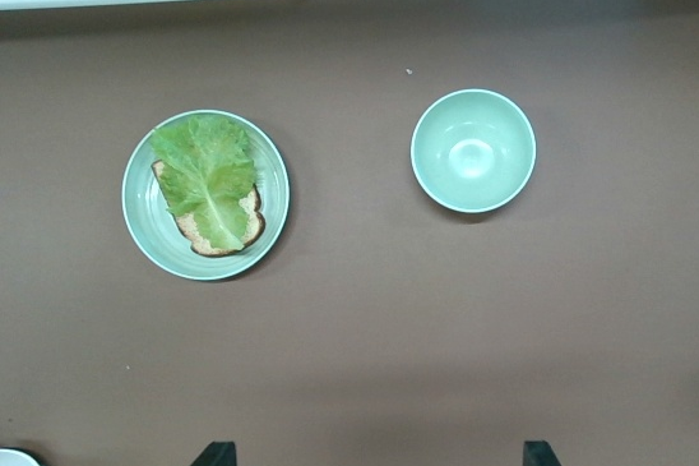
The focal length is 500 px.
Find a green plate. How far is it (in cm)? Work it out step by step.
Location: (151, 225)
Edges: (123, 195), (288, 195)
Size in pixels = 288 − 123 = 165 px
True size ≈ 19.8 cm
Depth = focal length × true size / size in pixels = 500 × 19.8 / 165 = 60.0 cm
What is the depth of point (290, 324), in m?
0.596
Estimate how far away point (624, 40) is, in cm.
58.3
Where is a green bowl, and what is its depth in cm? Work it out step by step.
Location: (475, 139)
Edges: (411, 151), (535, 151)
Size in pixels = 535 − 411 = 124 px
True size ≈ 13.6 cm
Depth = focal length × true size / size in pixels = 500 × 13.6 / 124 = 54.8 cm
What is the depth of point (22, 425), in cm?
60.8
